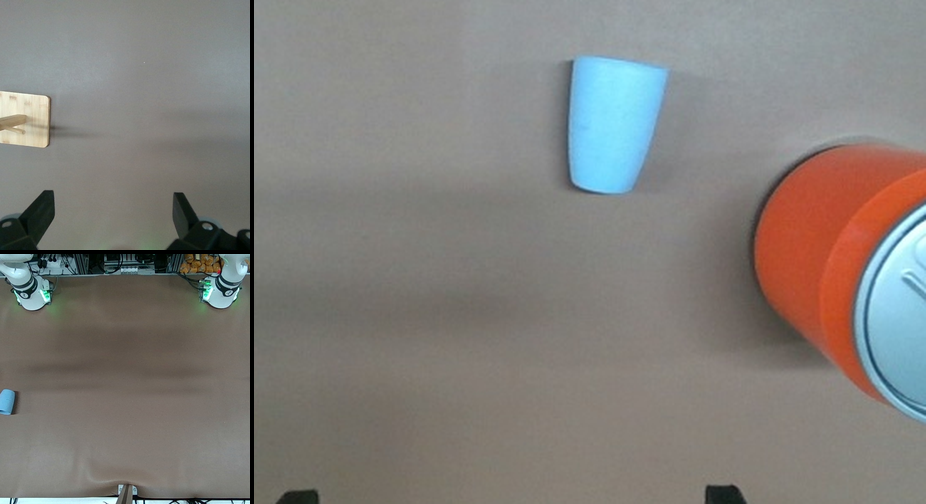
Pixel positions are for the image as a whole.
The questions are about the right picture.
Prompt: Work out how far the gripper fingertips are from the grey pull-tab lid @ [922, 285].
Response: About 34 centimeters.

